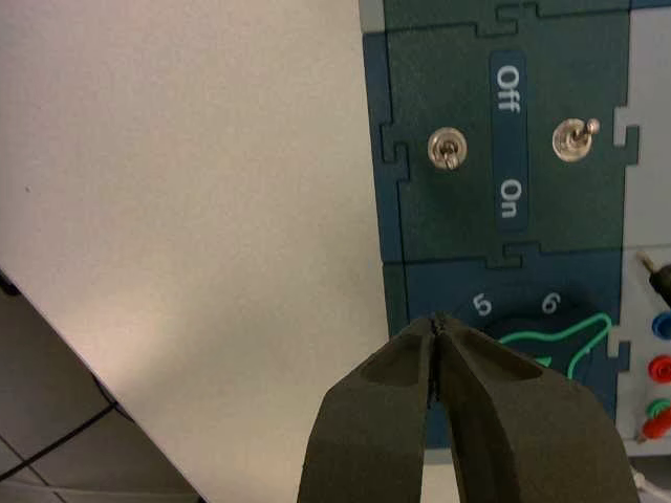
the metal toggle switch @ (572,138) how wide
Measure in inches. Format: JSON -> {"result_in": 0.7}
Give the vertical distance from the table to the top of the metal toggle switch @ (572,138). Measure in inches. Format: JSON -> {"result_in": 3.4}
